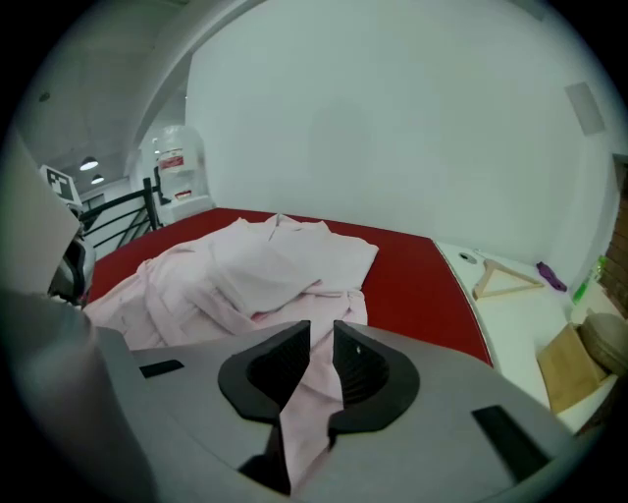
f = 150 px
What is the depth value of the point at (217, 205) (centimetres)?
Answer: roughly 84.5 cm
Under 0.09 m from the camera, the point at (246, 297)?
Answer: no
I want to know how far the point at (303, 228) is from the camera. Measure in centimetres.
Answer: roughly 50.1 cm
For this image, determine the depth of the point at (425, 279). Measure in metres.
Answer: roughly 0.273 m
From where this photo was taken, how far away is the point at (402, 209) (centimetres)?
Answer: roughly 48.4 cm
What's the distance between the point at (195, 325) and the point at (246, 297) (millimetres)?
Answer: roughly 88 mm
